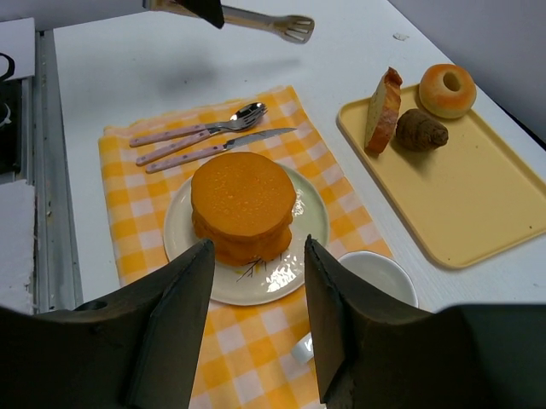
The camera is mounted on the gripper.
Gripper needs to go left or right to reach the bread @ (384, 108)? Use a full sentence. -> To center on the bread @ (384, 108), the arm must translate right.
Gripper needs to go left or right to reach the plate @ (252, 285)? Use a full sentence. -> To center on the plate @ (252, 285), the arm must translate left.
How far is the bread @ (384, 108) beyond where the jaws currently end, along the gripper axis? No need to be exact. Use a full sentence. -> Projected onto the approach axis, the distance from the fingertips to the bread @ (384, 108) comes to 31cm.
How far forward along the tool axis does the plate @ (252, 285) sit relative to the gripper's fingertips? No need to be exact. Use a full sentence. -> The forward distance from the fingertips along the gripper's pointing direction to the plate @ (252, 285) is 10cm.
